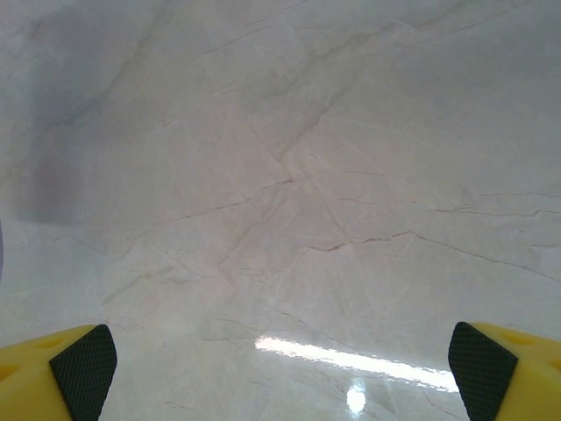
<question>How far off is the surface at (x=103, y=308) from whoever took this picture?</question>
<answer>33.5 cm</answer>
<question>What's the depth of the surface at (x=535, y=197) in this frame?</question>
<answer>17.0 cm</answer>
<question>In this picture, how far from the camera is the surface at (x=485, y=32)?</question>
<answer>17.9 cm</answer>
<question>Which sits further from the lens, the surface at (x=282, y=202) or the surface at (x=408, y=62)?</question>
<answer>the surface at (x=282, y=202)</answer>
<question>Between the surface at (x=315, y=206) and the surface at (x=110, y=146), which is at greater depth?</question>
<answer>the surface at (x=110, y=146)</answer>
